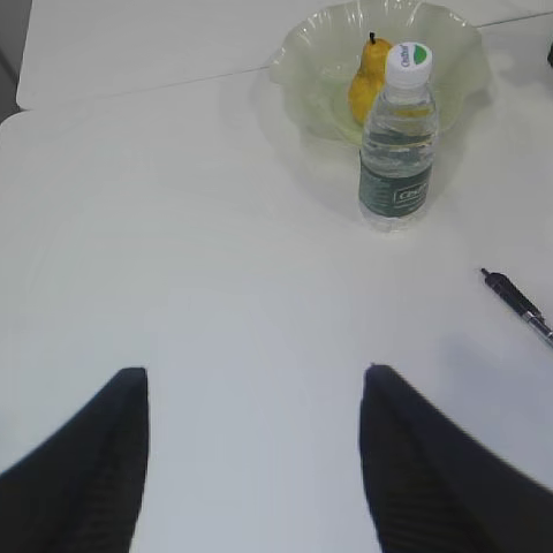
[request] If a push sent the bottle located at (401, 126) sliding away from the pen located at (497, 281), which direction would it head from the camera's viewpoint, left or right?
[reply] left
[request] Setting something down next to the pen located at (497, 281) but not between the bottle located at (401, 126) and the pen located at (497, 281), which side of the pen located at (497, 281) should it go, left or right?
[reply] right
